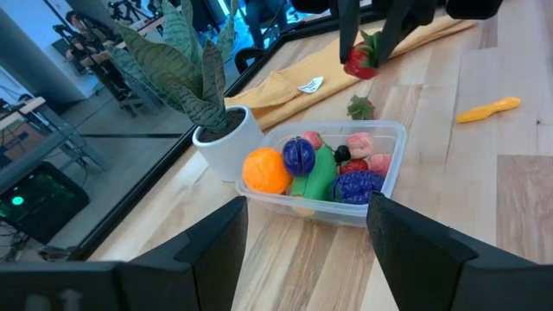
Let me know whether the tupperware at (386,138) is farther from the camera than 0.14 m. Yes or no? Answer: Yes
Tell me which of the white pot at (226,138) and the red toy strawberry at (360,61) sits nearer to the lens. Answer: The red toy strawberry
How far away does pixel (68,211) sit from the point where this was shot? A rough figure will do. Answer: 246 cm
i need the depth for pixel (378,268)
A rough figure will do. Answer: 25 cm
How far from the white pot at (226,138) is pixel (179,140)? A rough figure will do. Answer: 24 cm
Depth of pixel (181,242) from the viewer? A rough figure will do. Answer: 7 cm
